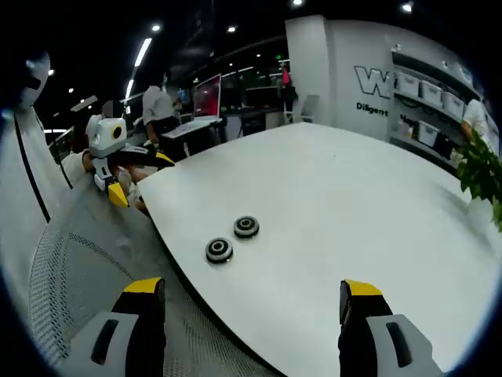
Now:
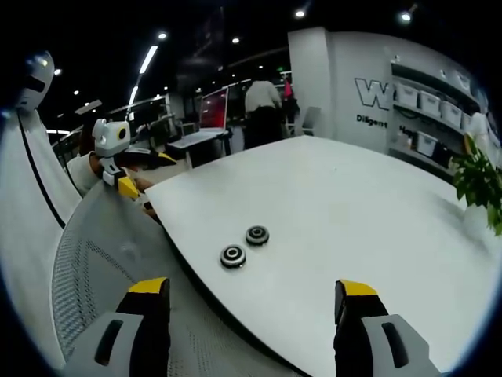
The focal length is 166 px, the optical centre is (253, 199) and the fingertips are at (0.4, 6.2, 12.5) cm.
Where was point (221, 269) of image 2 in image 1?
[206, 264]
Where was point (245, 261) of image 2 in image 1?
[233, 255]
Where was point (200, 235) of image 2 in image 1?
[188, 228]
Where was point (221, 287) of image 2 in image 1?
[206, 283]
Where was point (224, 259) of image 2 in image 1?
[209, 254]
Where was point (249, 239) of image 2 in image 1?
[237, 232]
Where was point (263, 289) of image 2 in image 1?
[250, 285]
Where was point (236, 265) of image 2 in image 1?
[222, 260]
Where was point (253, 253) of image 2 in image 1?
[242, 246]
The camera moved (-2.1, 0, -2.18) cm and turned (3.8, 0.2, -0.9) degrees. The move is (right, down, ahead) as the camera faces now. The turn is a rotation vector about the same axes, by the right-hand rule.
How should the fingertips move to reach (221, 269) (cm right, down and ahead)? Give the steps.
In image 1: (206, 264)
Lens distortion: too large to triangulate
Estimated depth ~ 25.6 cm
Right of the camera ~ -5.3 cm
Down from the camera ~ 11.6 cm
Offset = (right, down, depth) - fingertips = (-5.3, 11.6, 25.6) - (0.4, 6.2, 12.5) = (-5.7, 5.4, 13.1) cm
Between the fingers? no
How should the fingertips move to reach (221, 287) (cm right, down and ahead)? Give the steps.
In image 1: (206, 283)
Lens distortion: too large to triangulate
Estimated depth ~ 22.5 cm
Right of the camera ~ -4.8 cm
Down from the camera ~ 13.5 cm
Offset = (right, down, depth) - fingertips = (-4.8, 13.5, 22.5) - (0.4, 6.2, 12.5) = (-5.2, 7.3, 10.0) cm
Between the fingers? no
